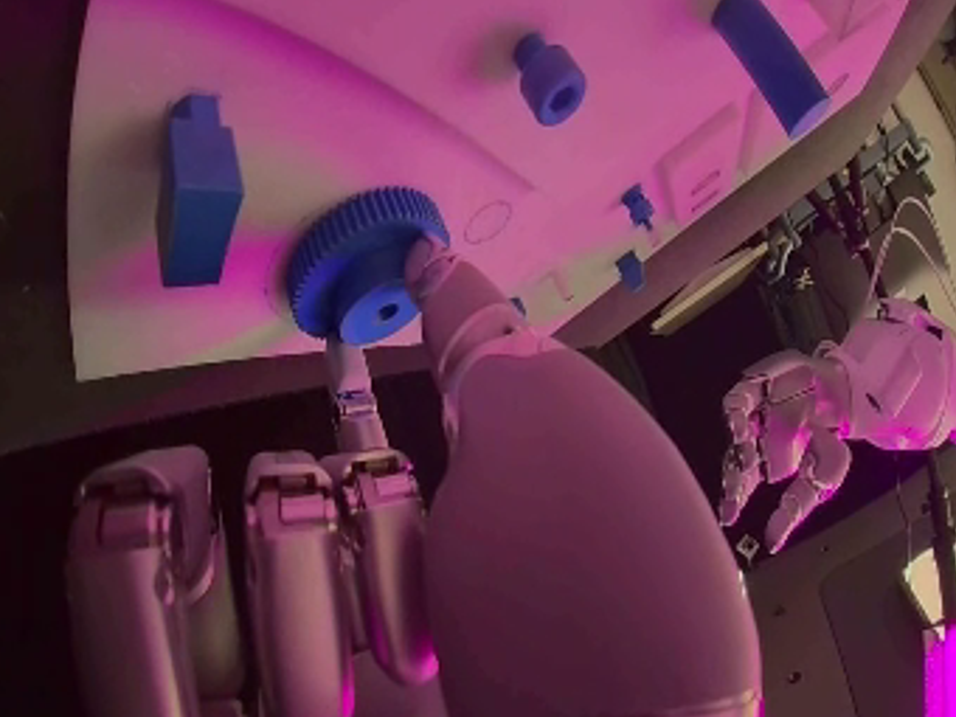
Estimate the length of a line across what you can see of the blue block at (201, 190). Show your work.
Real span ≈ 3.2 cm
Edges: (201, 94), (201, 285)
Apparent span = 285 - 94 = 191 px
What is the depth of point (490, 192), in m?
0.137
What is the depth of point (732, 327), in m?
2.008
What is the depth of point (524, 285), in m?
0.240
